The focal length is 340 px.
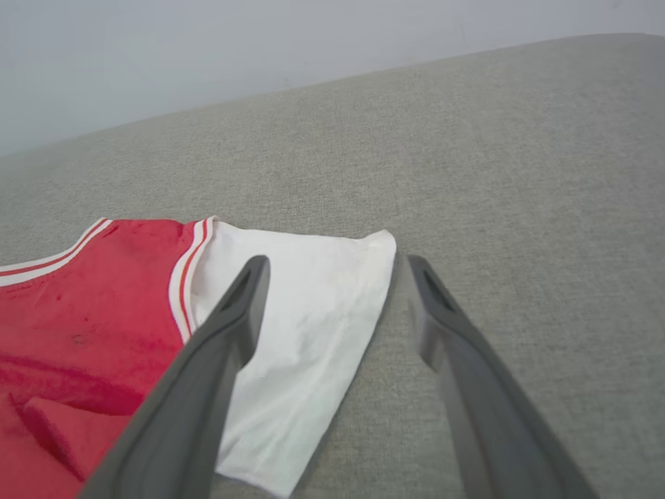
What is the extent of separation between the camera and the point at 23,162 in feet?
1.366

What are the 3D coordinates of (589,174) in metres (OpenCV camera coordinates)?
(0.159, -0.047, 0.204)

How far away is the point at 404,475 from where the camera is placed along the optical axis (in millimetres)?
134

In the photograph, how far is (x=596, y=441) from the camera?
12.8 centimetres

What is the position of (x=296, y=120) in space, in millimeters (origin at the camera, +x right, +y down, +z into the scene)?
(-34, -122, 316)

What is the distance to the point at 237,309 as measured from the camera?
8.5 centimetres

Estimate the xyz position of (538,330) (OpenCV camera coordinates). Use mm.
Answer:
(96, 38, 155)

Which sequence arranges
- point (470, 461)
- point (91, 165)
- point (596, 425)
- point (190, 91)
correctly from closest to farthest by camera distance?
1. point (470, 461)
2. point (596, 425)
3. point (91, 165)
4. point (190, 91)

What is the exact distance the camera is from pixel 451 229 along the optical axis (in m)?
0.196

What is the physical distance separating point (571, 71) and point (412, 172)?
0.625ft

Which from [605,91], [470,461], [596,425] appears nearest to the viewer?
[470,461]

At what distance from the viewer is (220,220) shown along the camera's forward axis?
24.1cm

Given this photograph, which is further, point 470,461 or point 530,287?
point 530,287

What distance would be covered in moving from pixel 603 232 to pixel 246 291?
0.192 m

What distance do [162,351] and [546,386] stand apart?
182 millimetres

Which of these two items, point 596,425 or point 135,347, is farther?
point 135,347

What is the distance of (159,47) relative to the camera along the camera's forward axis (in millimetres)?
495

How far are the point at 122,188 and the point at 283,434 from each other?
0.263 metres

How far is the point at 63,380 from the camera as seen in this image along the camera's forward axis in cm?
17.1

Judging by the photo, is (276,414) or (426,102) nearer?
(276,414)

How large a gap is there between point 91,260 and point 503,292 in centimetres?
25.7

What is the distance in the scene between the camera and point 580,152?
0.713ft

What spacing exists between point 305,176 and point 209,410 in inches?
8.16
